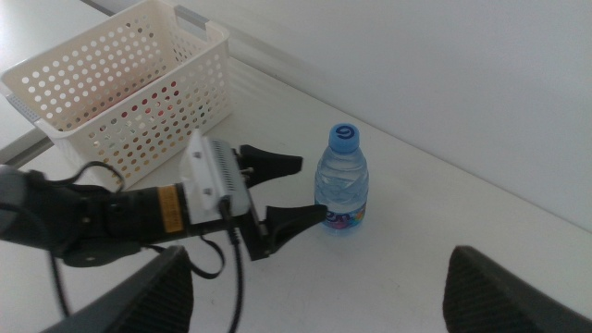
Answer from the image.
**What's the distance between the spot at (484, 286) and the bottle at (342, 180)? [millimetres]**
362 mm

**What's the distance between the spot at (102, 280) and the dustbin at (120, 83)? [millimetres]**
324 mm

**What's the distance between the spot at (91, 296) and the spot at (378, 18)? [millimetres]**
497 mm

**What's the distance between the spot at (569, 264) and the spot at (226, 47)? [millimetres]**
527 mm

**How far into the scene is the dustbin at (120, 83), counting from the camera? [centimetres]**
It's 68.1 cm away.

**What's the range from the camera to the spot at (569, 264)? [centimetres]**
The spot at (569, 264) sits about 52.2 cm away.

